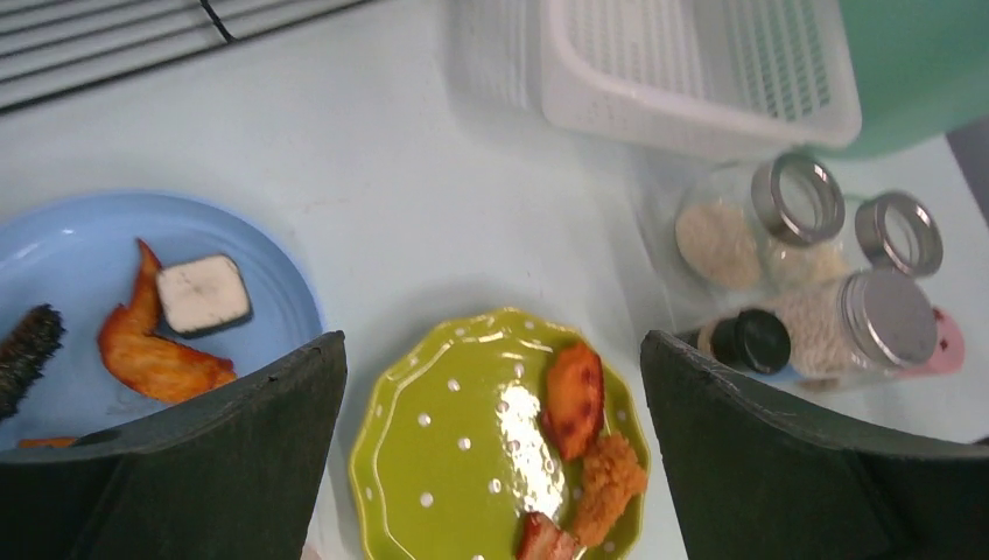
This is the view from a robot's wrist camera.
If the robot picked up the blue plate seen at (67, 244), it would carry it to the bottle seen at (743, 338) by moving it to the right in the frame.
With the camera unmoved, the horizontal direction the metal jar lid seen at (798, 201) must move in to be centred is left.
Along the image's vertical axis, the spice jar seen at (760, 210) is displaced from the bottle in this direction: up.
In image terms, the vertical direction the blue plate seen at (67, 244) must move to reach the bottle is down.
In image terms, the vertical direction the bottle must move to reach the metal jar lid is up.
